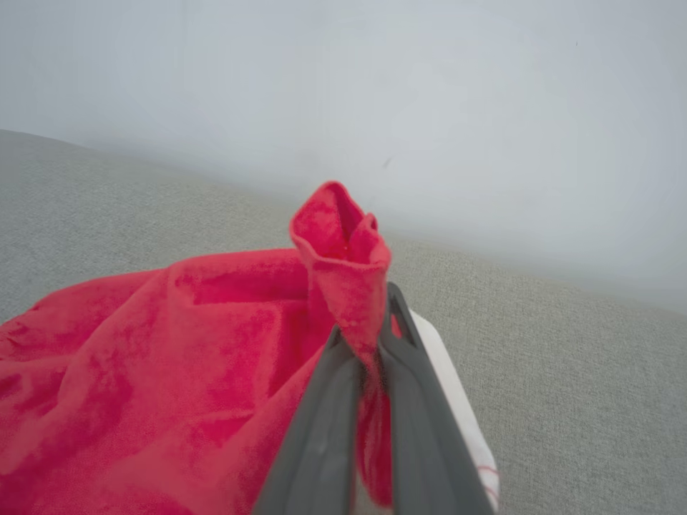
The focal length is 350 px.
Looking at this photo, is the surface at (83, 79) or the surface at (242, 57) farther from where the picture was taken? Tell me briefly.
The surface at (83, 79), by depth.
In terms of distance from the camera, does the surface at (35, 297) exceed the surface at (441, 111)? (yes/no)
no
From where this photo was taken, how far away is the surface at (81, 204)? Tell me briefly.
13.7 inches from the camera.
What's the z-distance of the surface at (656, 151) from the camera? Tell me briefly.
Around 12.3 inches.
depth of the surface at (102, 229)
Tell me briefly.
It's about 12.8 inches away.
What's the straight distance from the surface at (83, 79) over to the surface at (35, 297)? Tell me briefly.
15.9 inches
